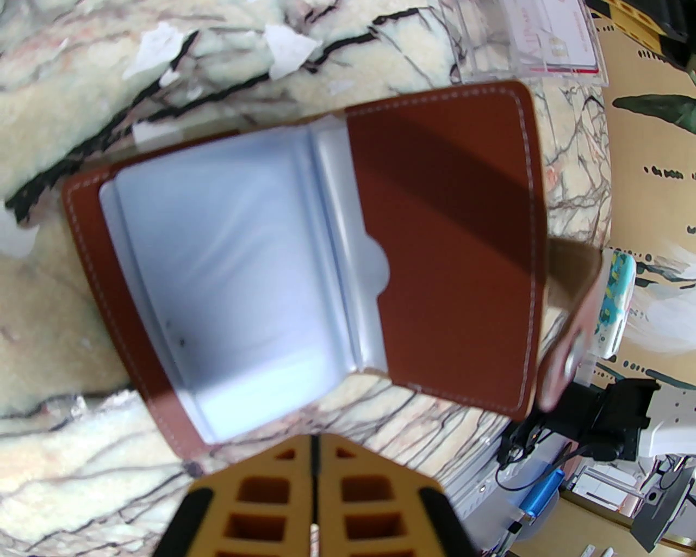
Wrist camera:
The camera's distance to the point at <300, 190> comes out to 0.112 meters.
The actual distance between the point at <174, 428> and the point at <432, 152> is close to 0.120 meters.
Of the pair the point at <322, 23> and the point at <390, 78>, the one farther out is the point at <390, 78>.
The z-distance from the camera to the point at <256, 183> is 0.104 meters.
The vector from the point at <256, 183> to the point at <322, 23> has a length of 0.073 meters.
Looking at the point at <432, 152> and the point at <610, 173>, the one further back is the point at <610, 173>.
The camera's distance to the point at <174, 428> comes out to 0.109 meters.
